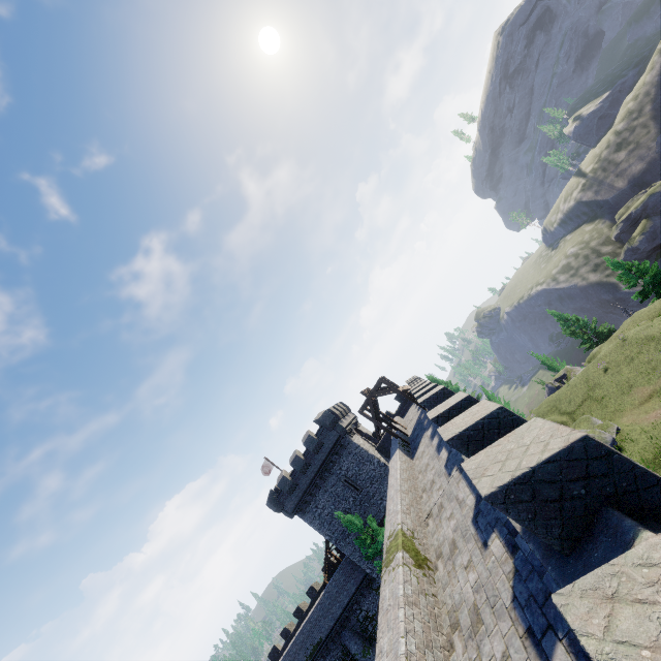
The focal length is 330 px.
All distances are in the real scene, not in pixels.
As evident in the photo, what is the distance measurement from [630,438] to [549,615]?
77.0 ft

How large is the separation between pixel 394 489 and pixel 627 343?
29.1 meters

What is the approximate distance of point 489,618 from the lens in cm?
577

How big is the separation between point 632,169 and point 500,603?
103 m

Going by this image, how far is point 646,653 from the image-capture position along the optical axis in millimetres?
1517

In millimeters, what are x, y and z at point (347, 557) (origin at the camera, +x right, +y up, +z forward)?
(1863, -24779, 36125)

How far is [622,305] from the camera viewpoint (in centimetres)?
7131

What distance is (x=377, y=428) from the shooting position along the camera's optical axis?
2553 cm

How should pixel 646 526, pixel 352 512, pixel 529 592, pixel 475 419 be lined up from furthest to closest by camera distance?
pixel 352 512 > pixel 475 419 > pixel 529 592 > pixel 646 526

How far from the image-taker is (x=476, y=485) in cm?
403

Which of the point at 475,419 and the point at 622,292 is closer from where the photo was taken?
the point at 475,419

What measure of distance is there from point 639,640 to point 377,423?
75.4 ft

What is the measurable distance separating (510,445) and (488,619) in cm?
372

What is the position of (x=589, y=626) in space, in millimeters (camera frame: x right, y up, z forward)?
(1388, -1587, 1772)

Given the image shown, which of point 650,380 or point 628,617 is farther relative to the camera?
point 650,380

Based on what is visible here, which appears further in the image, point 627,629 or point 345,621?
point 345,621

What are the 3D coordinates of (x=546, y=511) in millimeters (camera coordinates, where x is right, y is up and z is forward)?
(2339, -1959, 3572)

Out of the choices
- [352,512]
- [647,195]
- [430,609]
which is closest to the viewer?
[430,609]

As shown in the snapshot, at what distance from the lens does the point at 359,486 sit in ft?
111

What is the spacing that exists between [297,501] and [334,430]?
826cm

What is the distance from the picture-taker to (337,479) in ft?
113

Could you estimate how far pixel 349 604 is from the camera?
1401 inches

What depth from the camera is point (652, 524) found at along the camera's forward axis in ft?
10.9
